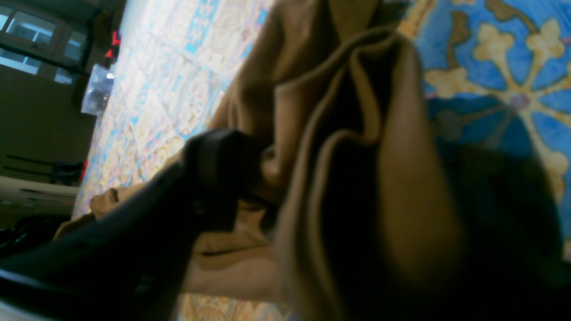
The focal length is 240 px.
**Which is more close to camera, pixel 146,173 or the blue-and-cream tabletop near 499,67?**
The blue-and-cream tabletop near 499,67

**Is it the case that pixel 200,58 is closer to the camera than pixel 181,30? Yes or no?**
Yes

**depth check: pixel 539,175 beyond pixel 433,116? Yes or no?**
No

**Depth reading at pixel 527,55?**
Approx. 7.7 cm

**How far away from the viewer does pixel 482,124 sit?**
Approx. 8.3 cm

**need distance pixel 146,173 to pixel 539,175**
Approx. 39.1 cm

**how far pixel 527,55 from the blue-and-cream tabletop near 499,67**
Approx. 0.7 cm

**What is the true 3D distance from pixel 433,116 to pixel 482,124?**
Approx. 1.6 cm

